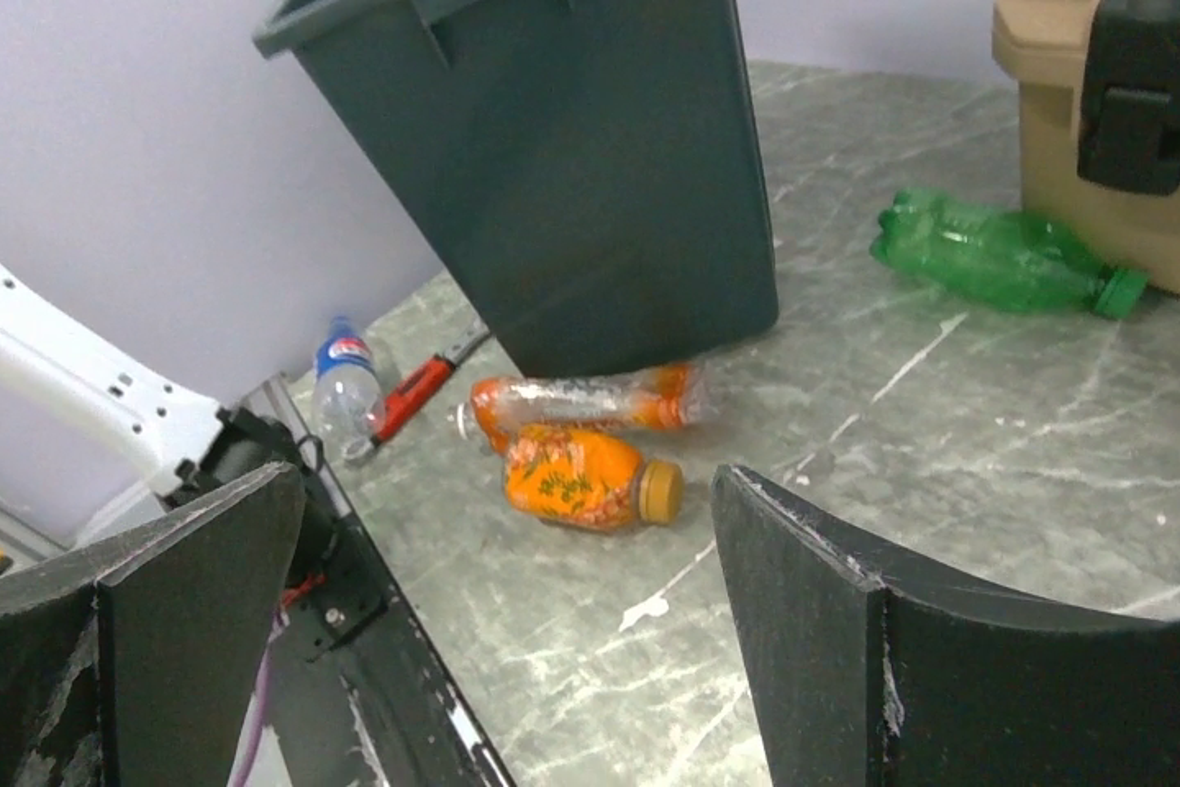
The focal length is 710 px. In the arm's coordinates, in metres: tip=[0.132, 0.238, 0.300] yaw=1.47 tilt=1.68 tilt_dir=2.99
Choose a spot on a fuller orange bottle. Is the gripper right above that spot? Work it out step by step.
Fuller orange bottle: pixel (580, 482)
Where the gripper would land: below the image
Offset right in the image ≈ -0.068 m
Offset up in the image ≈ 0.207 m
Image right, in the arm's axes = (cos(yaw), sin(yaw)) = (cos(1.47), sin(1.47)) = (0.101, 0.995)
Image up, in the arm's axes = (-sin(yaw), cos(yaw)) = (-0.995, 0.101)
Move = offset right · image right + offset up · image up = -0.068 · (0.101, 0.995) + 0.207 · (-0.995, 0.101) = (-0.213, -0.047) m
New position = tip + move = (0.132, 0.238) + (-0.213, -0.047) = (-0.081, 0.191) m
Length of the move = √((-0.213)² + (-0.047)²) = 0.218 m
Lined up (within 0.02 m)? 0.218 ≥ 0.02, so no
